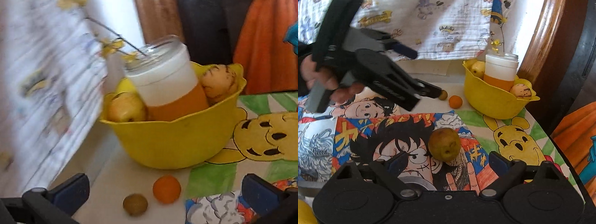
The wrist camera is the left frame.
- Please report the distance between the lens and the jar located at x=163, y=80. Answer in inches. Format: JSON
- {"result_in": 11.0}
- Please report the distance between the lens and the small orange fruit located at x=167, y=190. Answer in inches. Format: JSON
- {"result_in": 10.6}
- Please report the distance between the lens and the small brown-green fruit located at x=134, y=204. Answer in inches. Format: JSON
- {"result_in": 10.3}
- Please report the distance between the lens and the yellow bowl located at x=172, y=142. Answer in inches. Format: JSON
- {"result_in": 10.7}
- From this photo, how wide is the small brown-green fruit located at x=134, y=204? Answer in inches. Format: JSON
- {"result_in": 1.1}
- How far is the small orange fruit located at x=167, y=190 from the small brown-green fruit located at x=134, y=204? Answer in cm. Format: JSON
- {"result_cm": 4.1}
